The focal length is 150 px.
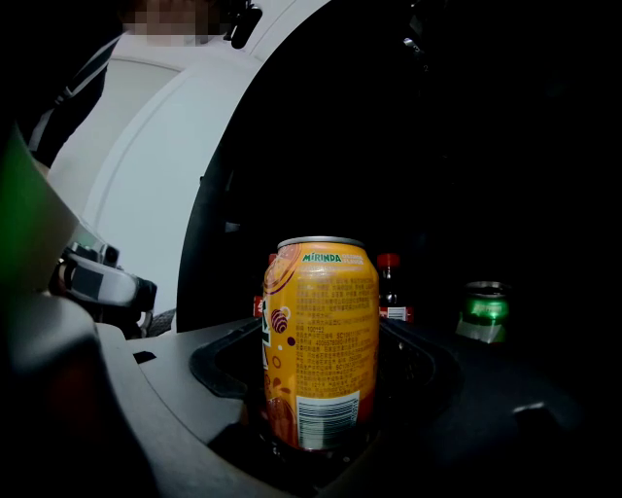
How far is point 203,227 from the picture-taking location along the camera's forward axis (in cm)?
17.5

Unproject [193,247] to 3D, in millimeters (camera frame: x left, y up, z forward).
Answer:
(162, 0, 166)

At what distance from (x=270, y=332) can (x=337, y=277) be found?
0.136 feet

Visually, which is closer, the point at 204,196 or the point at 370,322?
the point at 370,322

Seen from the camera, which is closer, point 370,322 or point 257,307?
point 370,322

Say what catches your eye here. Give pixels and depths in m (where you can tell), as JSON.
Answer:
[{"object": "green can", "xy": [485, 310]}, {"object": "orange Mirinda can", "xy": [321, 351], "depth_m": 0.053}]

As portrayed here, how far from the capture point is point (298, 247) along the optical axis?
0.223ft

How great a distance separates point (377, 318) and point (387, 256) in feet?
0.378

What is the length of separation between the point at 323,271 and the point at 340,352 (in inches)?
1.40

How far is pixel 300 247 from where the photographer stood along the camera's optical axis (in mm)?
68

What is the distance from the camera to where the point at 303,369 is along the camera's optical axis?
2.09 inches

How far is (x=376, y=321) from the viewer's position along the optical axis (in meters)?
0.068

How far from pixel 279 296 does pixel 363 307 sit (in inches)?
1.50

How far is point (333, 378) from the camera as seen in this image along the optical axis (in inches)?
2.02

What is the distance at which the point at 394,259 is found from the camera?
164 millimetres

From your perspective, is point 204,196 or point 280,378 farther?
point 204,196

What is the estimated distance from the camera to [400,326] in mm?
64

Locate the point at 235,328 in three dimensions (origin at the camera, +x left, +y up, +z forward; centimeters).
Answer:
(3.8, -3.9, 6.1)
